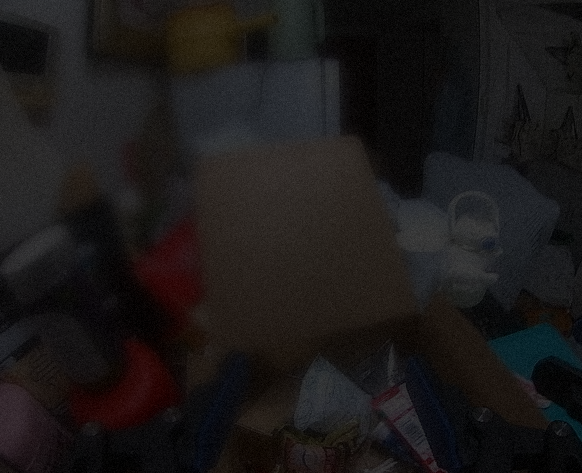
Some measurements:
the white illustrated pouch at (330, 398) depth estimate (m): 0.241
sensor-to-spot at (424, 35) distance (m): 2.252
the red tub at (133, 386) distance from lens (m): 0.180
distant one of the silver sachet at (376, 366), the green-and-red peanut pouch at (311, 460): silver sachet
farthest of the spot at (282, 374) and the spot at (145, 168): spot at (145, 168)
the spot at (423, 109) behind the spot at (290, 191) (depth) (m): 2.178
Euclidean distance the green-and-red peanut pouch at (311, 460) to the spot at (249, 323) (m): 0.147
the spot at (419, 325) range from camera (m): 0.306
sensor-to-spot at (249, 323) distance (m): 0.286
